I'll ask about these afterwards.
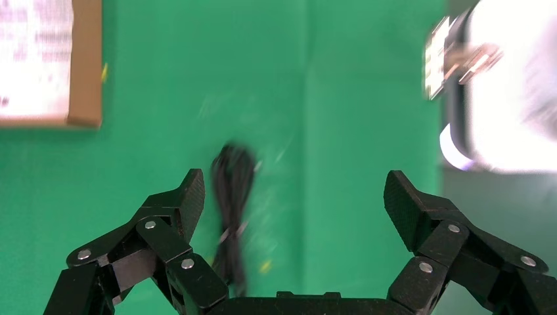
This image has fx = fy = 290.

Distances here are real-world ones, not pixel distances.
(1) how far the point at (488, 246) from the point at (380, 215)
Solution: ~24.3 centimetres
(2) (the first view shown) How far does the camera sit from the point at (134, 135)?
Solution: ~34.1 centimetres
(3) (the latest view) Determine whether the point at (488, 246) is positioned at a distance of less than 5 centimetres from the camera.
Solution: No
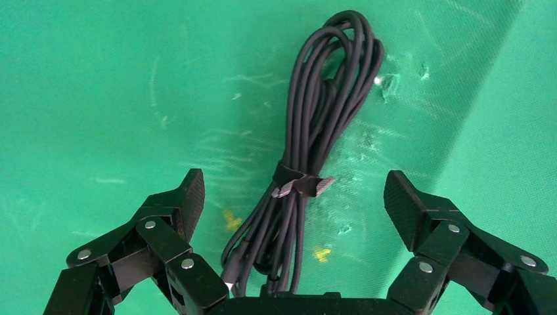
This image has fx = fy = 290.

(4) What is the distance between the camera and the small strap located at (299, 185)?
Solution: ~16.4 centimetres
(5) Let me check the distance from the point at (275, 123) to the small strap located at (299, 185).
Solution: ~4.2 centimetres
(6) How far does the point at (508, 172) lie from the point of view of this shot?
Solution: ~18.0 centimetres
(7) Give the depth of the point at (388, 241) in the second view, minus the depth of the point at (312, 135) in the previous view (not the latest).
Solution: -14.5 centimetres
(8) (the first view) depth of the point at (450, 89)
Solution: ~33.9 centimetres
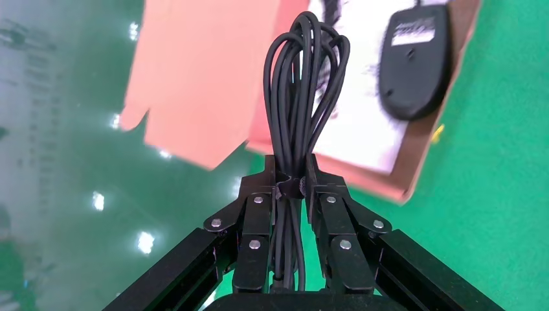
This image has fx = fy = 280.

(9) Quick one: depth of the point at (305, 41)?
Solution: ~14.6 centimetres
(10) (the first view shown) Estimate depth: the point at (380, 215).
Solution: ~33.3 centimetres
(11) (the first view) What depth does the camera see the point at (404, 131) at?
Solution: ~33.7 centimetres
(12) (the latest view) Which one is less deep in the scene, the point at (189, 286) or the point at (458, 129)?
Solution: The point at (189, 286)
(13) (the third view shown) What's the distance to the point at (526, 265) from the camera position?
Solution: ~22.1 centimetres
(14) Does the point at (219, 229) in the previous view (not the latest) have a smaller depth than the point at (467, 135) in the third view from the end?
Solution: Yes
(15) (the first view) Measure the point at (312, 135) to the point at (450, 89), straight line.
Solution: ~17.5 centimetres
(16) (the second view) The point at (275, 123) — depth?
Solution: ~17.8 centimetres
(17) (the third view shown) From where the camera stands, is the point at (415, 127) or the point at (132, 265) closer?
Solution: The point at (415, 127)
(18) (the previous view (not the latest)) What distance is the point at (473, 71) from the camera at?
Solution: ~16.8 centimetres
